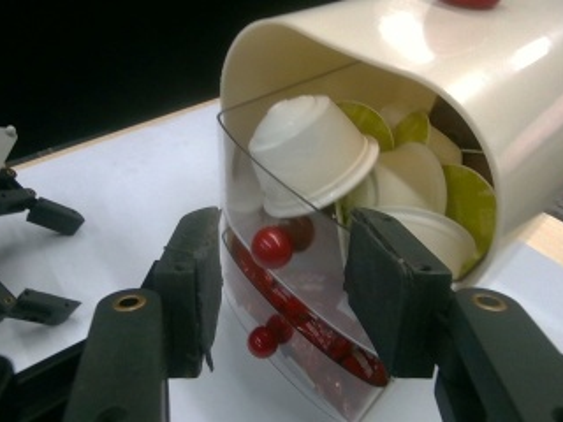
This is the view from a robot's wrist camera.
Query: Compute the norm of the vector from the capsule dispenser at [368, 176] to the point at [319, 357].
[1] 22.1 centimeters
[2] 10.2 centimeters
Result: 2
Query: Which has the lower depth value, the point at [240, 222] or the capsule dispenser at [368, 176]?
[1] the point at [240, 222]
[2] the capsule dispenser at [368, 176]
Result: 2
Query: Could you estimate how far the point at [233, 394] is from the camera?
[1] 24.1 centimeters
[2] 13.2 centimeters
Result: 1
Query: Distance from the point at [523, 162] to the point at [240, 222]?
[1] 11.6 centimeters
[2] 23.6 centimeters
[3] 2.8 centimeters
[4] 5.7 centimeters
Result: 1
Query: the depth at the point at [460, 333]?
[1] 6.8 centimeters
[2] 9.6 centimeters
Result: 1
Query: Depth to the point at [523, 162], please.
[1] 5.4 centimeters
[2] 11.0 centimeters
[3] 2.6 centimeters
Result: 2
